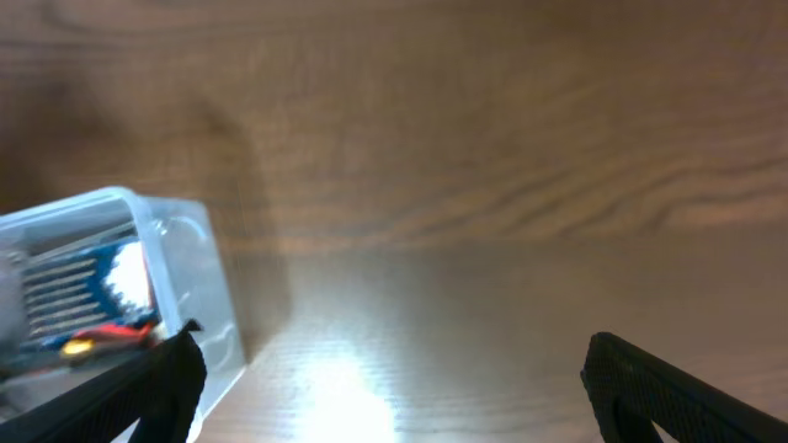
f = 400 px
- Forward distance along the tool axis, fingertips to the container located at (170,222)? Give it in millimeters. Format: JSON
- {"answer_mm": 209}
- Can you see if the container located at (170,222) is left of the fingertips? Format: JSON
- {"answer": true}
